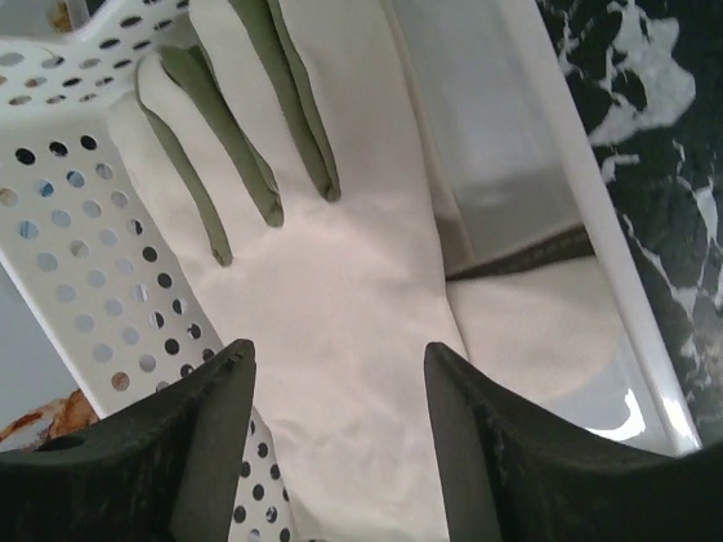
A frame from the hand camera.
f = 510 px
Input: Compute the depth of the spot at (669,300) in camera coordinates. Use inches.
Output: 7.1 in
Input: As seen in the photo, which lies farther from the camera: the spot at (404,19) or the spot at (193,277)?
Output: the spot at (193,277)
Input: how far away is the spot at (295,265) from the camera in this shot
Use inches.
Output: 8.2 in
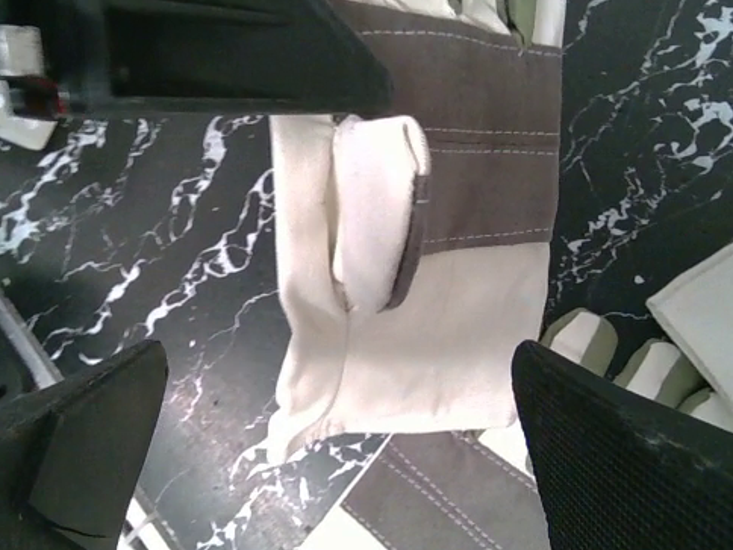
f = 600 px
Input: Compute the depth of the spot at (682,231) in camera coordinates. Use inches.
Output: 12.5 in
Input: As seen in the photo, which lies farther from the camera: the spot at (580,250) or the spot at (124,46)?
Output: the spot at (580,250)
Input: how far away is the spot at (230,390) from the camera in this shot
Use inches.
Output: 13.8 in
